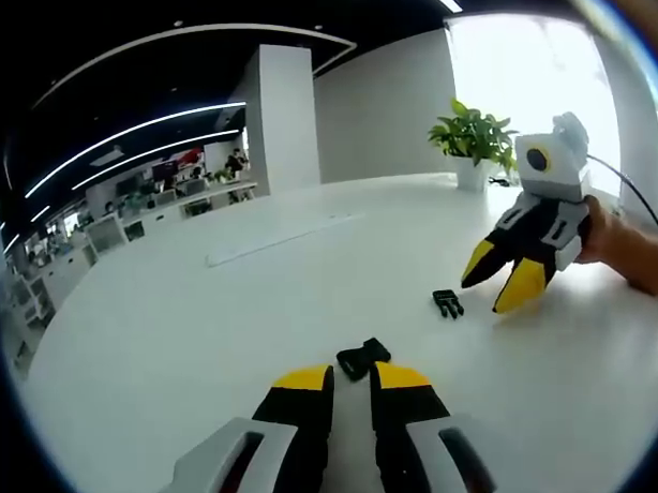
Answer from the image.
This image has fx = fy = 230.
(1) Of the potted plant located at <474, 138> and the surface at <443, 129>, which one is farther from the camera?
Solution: The surface at <443, 129>.
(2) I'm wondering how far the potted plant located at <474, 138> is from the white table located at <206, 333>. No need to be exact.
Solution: 858 mm.
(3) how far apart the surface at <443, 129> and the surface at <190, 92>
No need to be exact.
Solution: 3957 mm.
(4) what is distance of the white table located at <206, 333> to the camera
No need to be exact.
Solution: 163 mm.
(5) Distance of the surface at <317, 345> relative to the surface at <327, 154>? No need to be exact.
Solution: 3297 mm.
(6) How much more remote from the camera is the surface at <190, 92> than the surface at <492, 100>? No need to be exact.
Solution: 1202 mm.
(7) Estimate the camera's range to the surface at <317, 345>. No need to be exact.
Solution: 147 mm.
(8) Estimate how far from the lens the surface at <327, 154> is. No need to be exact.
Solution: 3126 mm.
